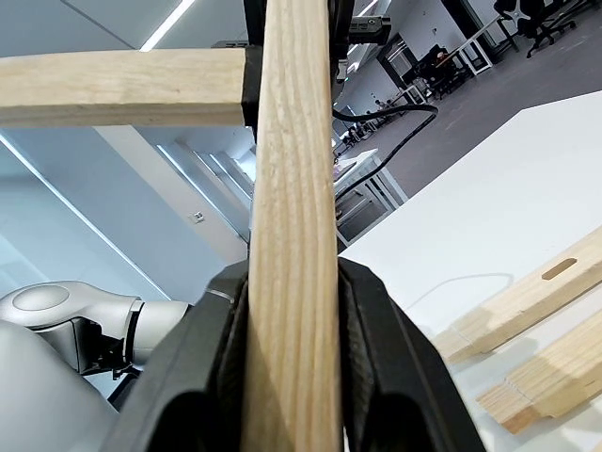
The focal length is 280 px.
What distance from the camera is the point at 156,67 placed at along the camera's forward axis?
13.2cm

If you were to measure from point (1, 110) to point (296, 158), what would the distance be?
0.146 meters

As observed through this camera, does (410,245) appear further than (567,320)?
Yes

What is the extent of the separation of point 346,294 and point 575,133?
0.560m

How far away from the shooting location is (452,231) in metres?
0.457

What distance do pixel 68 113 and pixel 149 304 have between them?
22.6cm

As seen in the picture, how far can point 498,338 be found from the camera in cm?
24.4

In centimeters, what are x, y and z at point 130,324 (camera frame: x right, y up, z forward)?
(-17.3, -8.2, 29.2)

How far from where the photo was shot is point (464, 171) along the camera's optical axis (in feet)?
2.001

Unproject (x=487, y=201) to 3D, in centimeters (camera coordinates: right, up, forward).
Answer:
(29.9, 6.8, 45.5)

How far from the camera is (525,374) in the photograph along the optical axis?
19.4cm

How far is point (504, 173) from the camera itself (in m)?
0.486

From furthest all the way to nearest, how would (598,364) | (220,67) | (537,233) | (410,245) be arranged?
(410,245)
(537,233)
(598,364)
(220,67)

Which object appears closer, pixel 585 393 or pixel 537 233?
pixel 585 393

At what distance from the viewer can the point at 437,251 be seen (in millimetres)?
437

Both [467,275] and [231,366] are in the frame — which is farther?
[467,275]

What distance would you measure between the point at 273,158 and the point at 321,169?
1.5 centimetres

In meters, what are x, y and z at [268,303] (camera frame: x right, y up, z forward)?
(-0.008, -0.015, 0.071)

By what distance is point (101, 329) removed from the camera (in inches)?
11.18

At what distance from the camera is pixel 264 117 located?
0.095 metres

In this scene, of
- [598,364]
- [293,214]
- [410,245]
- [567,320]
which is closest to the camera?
[293,214]

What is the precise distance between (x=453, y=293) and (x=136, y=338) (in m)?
0.352
